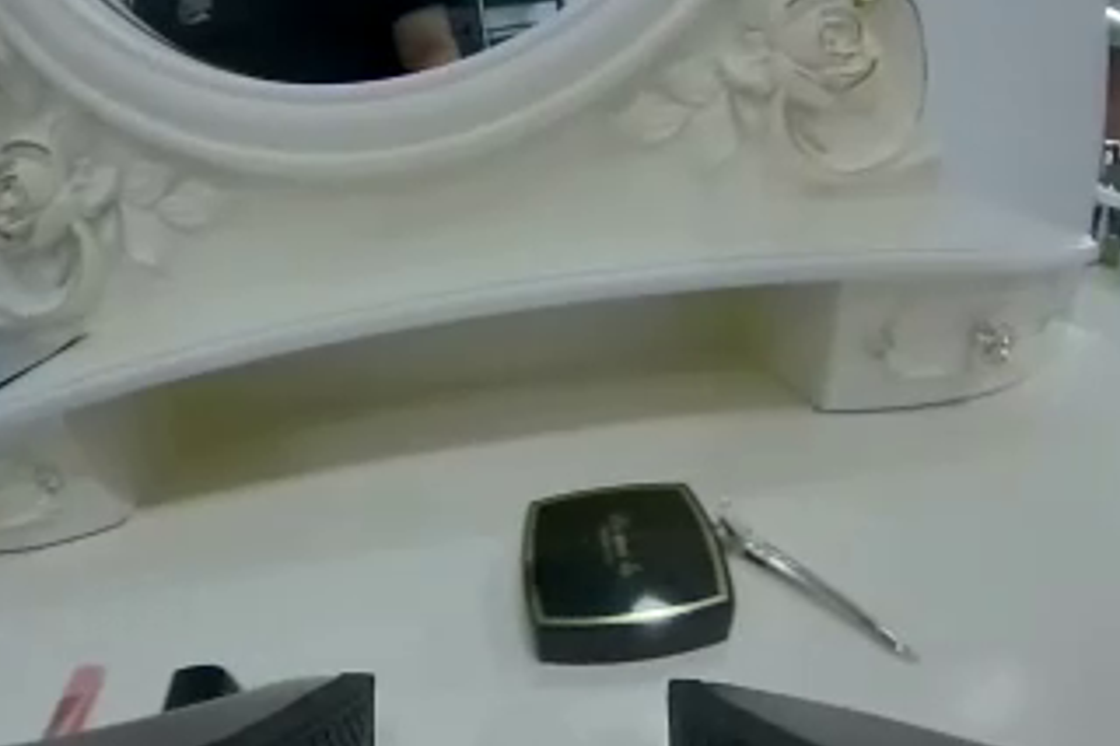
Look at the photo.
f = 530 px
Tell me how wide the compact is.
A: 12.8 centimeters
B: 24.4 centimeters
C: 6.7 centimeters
C
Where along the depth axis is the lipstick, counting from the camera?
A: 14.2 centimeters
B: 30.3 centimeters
A
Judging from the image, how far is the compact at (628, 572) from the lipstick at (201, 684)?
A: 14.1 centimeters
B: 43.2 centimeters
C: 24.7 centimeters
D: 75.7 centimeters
A
